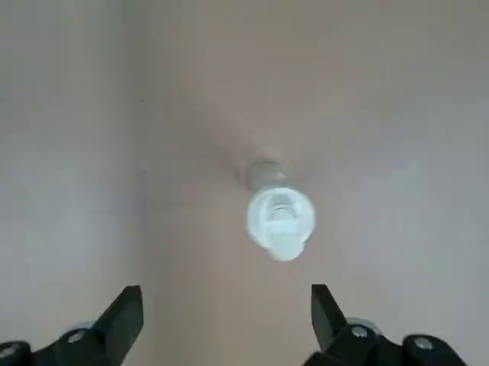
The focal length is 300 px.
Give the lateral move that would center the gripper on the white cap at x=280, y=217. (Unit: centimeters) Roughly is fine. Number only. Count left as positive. -4
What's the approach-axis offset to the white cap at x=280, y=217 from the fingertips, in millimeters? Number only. 87
